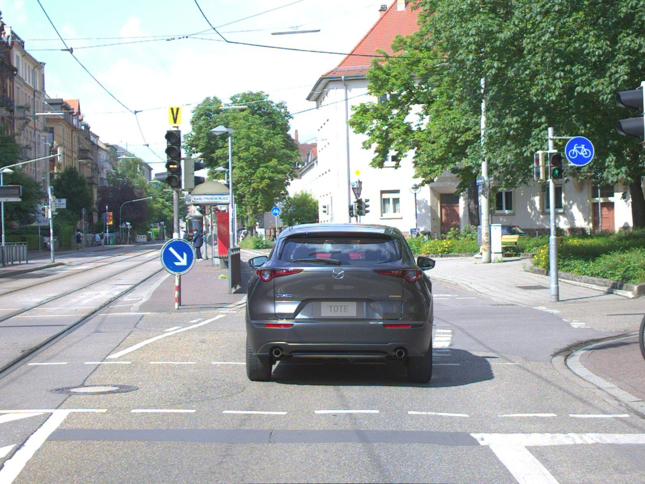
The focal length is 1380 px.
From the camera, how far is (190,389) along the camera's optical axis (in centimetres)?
1252

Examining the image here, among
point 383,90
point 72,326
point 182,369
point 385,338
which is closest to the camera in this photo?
point 385,338

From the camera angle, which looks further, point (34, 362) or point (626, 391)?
point (34, 362)

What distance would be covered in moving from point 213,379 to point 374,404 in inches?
89.6

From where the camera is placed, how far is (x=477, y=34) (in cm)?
3308

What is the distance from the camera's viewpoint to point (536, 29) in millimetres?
34199

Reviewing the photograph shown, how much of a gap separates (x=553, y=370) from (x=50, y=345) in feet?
21.9

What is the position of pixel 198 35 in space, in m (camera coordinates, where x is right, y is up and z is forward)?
(-2.77, 4.58, 30.92)

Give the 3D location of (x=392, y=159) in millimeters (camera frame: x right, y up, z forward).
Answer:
(3769, 4415, 74458)

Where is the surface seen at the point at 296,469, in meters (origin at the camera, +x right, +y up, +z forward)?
(-0.16, -1.39, 8.54)

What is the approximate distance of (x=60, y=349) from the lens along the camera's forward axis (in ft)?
55.3

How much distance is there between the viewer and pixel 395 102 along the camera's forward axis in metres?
76.7

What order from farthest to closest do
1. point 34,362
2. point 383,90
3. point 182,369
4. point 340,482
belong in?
point 383,90 > point 34,362 > point 182,369 > point 340,482

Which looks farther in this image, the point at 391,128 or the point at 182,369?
the point at 391,128

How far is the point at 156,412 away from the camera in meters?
11.1

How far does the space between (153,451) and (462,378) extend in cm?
509

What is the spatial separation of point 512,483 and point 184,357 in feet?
26.2

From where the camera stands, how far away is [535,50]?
31.6 m

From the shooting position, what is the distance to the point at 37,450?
9.20 meters

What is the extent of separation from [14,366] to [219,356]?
2308 mm

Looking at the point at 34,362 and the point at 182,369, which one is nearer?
the point at 182,369

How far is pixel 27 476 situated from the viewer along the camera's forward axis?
8.25 m

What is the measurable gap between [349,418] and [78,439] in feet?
7.34
